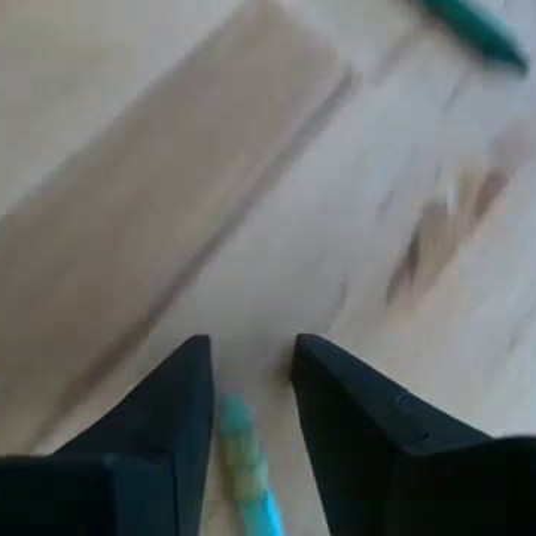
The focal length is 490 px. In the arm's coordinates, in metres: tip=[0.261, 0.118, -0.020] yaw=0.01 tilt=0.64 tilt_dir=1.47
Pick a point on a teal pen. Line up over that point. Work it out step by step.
Teal pen: at (241, 462)
Spot straight below the gripper: (253, 352)
Offset right in the picture ~ -0.003 m
Offset up in the picture ~ -0.023 m
Picture right, in the arm's axes = (cos(yaw), sin(yaw)) = (cos(0.01), sin(0.01)) = (1.000, 0.010)
Picture up, in the arm's axes = (-sin(yaw), cos(yaw)) = (-0.010, 1.000)
Move = offset right * picture right + offset up * picture up = -0.003 * (1.000, 0.010) + (-0.023) * (-0.010, 1.000) = (-0.003, -0.023) m
Target = tip + move = (0.261, 0.118) + (-0.003, -0.023) = (0.258, 0.095) m
Distance to move = sqrt((-0.003)**2 + (-0.023)**2) = 0.023 m
Lined up to begin with (within 0.02 m)? 0.023 >= 0.02, so no
